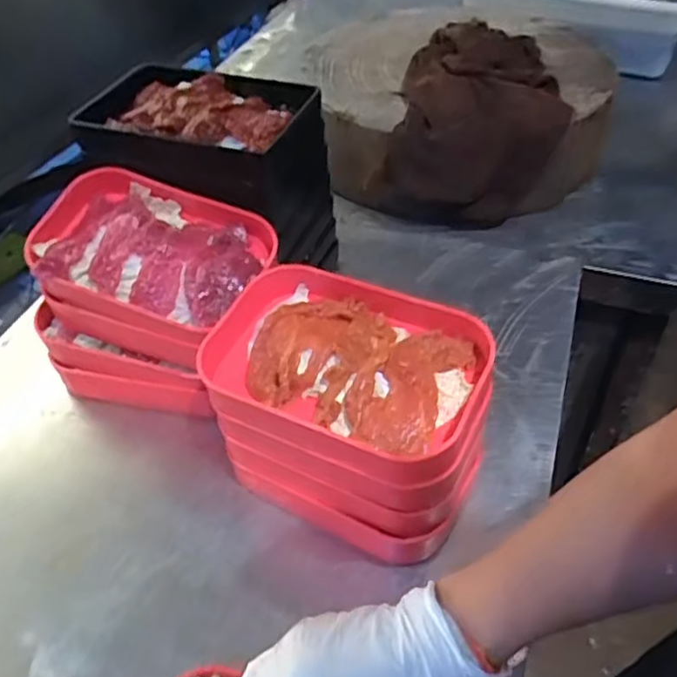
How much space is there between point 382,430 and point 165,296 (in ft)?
0.699

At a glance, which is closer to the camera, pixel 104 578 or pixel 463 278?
pixel 104 578

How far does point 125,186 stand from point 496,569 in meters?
0.442

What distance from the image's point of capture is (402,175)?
2.470ft

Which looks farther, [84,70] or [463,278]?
[84,70]

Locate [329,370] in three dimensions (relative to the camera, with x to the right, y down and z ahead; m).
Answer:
(-0.006, 0.021, 0.445)

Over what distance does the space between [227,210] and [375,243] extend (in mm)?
230

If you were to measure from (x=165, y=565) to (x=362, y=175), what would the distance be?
48.4 centimetres

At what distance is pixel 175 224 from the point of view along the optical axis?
594 millimetres

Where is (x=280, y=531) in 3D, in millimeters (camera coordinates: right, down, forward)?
(-44, 147, 510)

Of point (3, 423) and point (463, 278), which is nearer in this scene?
point (3, 423)

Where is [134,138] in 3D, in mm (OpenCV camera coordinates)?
(-167, -164, 560)

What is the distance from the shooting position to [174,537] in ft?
1.663

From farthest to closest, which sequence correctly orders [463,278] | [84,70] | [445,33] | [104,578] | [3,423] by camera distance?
[84,70], [445,33], [463,278], [3,423], [104,578]

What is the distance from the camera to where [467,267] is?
27.98 inches

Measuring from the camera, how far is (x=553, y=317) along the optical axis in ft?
2.143

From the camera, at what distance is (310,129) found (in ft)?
2.014

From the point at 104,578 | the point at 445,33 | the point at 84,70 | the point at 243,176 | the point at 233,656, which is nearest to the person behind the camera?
the point at 233,656

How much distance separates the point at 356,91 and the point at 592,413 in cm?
50.9

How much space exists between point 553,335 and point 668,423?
0.294m

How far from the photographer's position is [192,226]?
0.583 metres

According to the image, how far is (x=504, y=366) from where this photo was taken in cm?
61.4

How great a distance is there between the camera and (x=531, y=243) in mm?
731
